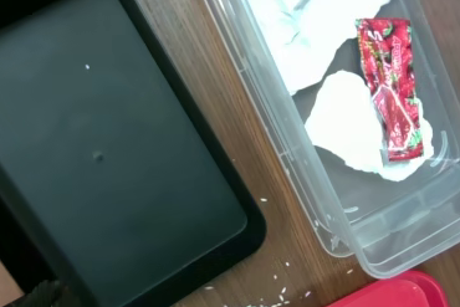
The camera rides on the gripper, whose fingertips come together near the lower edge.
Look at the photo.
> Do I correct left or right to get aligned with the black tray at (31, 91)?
left
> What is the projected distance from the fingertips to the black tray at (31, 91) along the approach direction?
249 mm
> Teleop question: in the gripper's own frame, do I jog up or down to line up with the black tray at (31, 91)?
down
